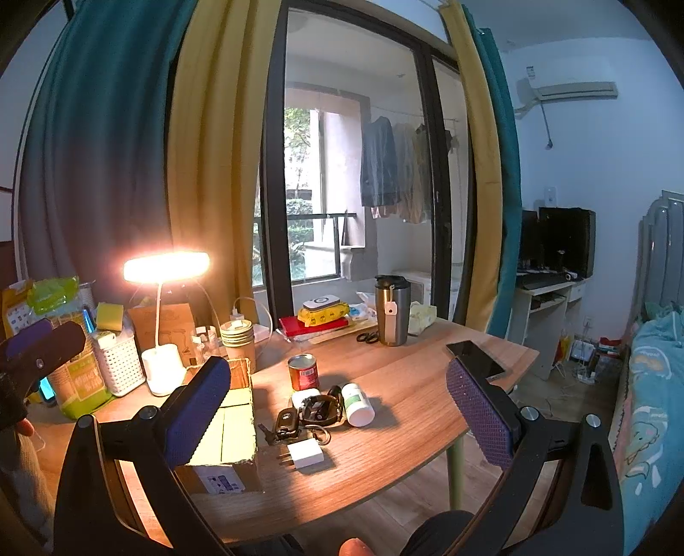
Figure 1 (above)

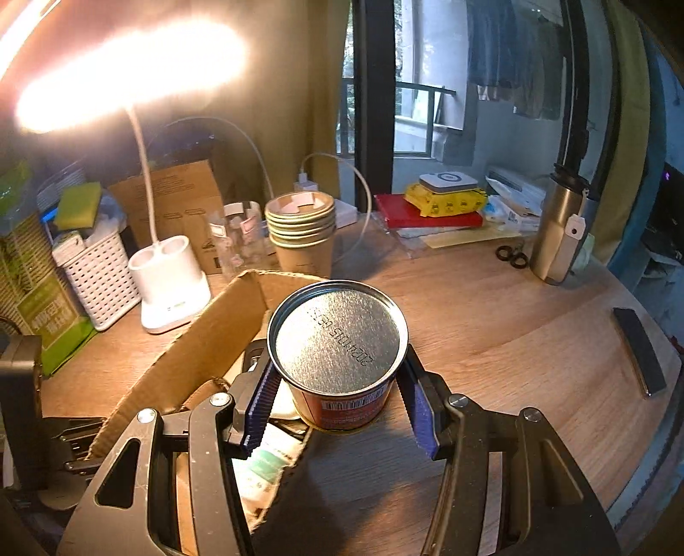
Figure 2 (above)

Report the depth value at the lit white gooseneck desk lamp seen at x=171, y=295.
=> 0.297 meters
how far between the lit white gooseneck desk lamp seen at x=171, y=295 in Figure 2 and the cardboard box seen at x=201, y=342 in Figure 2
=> 0.142 meters
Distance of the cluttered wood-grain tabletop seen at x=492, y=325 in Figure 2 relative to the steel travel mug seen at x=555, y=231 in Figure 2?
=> 0.168 meters
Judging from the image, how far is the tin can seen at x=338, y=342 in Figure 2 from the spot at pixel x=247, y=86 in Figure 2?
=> 0.404 meters
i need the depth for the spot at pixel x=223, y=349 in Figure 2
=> 0.228 meters
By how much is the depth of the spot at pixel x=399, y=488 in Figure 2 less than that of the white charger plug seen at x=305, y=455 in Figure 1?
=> 0.148 meters
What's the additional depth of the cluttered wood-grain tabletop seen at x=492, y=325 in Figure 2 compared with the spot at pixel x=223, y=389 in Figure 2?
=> 0.073 meters
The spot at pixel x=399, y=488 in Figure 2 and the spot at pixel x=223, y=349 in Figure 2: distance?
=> 0.195 meters
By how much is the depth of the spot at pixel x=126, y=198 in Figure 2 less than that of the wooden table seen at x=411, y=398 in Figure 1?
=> 0.176 meters
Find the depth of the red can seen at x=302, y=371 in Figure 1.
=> 0.460 meters
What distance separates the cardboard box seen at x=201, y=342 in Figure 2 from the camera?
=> 0.203 meters
